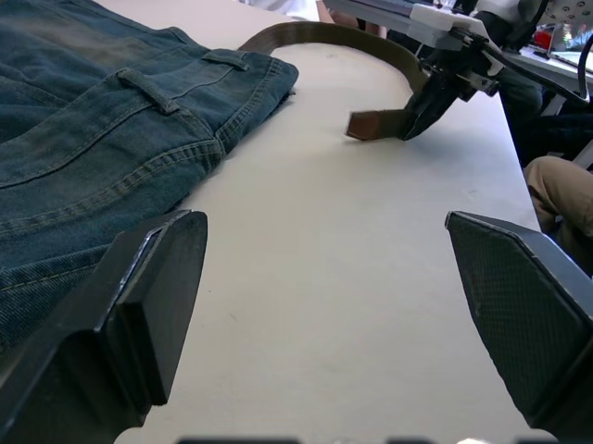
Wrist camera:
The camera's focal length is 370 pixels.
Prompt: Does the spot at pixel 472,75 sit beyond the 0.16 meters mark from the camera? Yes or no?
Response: Yes.

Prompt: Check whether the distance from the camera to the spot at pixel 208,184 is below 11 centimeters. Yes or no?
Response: No.

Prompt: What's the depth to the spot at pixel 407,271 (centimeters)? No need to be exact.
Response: 25 centimeters.

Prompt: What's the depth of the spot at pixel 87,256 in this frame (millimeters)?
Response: 193 millimeters.

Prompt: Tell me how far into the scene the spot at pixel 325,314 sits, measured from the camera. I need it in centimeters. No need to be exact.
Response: 21 centimeters.

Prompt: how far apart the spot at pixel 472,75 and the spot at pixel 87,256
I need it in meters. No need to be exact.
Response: 0.35 meters.

